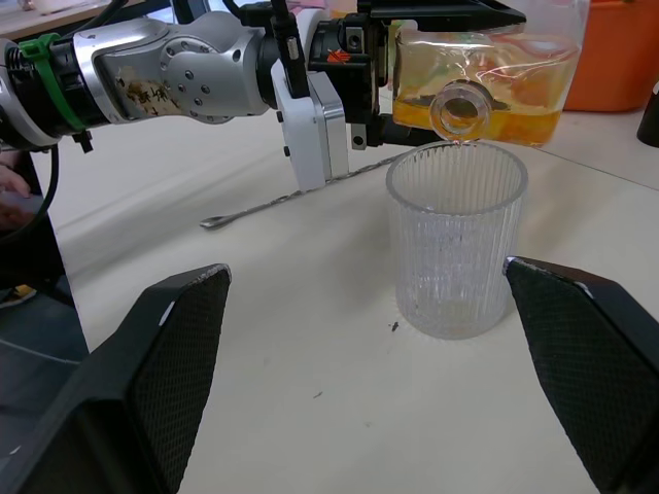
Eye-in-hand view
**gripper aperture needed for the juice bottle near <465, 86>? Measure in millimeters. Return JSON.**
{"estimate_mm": 49}

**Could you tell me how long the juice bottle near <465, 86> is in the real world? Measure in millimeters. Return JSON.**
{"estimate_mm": 84}

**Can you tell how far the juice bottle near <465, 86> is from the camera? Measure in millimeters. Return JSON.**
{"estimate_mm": 197}

